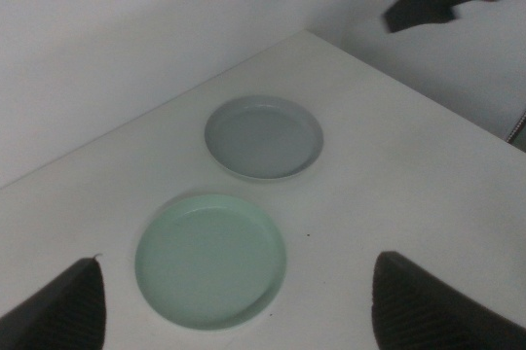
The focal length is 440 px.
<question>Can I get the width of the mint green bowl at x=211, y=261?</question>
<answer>About 19 centimeters.</answer>
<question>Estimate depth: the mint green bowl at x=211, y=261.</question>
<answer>I'd say 57 centimeters.</answer>
